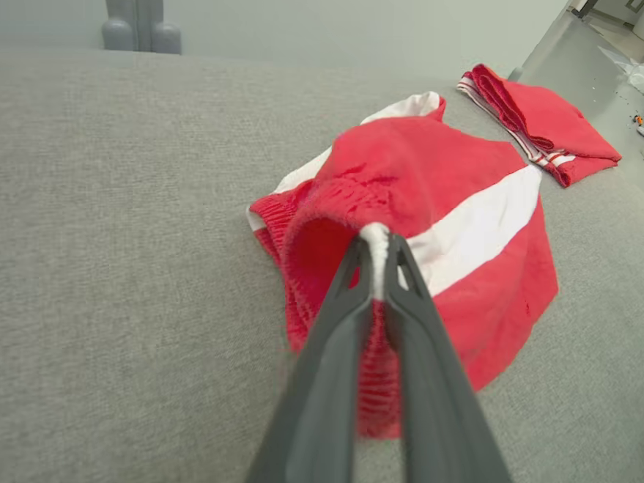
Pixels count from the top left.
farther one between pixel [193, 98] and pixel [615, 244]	pixel [615, 244]
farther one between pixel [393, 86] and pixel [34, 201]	pixel [393, 86]
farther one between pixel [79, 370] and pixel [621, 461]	pixel [621, 461]
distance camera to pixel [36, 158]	21 centimetres
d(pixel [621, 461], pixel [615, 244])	22 centimetres
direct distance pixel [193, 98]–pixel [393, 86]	23 centimetres
